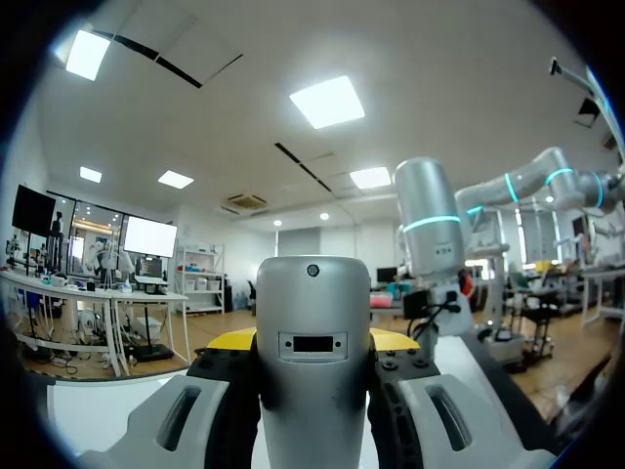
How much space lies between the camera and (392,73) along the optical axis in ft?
4.30

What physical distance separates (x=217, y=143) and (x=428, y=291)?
2876mm

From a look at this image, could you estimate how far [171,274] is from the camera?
3.94 meters

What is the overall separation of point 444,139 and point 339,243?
379.7 cm

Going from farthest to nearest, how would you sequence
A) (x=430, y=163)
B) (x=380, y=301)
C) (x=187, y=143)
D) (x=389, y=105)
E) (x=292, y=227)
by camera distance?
(x=292, y=227) > (x=187, y=143) > (x=389, y=105) > (x=380, y=301) > (x=430, y=163)

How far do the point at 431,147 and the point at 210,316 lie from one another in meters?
5.20

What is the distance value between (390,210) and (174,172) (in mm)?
4552

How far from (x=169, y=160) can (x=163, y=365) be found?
2.85 meters

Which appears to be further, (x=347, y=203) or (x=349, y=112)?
(x=347, y=203)

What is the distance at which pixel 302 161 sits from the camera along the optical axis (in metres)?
2.92

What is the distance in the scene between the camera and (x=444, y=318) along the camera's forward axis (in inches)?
9.12

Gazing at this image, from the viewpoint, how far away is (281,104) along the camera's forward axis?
5.830 ft

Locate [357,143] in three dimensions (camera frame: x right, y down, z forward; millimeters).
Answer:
(528, -1279, 2442)

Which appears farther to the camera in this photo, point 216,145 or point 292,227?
point 292,227

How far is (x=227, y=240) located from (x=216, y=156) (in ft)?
10.06

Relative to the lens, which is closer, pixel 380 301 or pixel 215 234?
pixel 380 301

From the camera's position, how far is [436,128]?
76.39 inches

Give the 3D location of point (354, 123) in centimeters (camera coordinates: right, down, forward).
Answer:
(43.3, -135.5, 207.7)

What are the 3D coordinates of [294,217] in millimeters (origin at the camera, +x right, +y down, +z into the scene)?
(-575, -609, 5185)

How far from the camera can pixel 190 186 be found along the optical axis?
133.97 inches

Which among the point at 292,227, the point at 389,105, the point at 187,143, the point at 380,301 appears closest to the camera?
the point at 380,301

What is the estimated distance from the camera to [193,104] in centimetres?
154.1

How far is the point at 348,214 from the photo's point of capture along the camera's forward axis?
4947mm
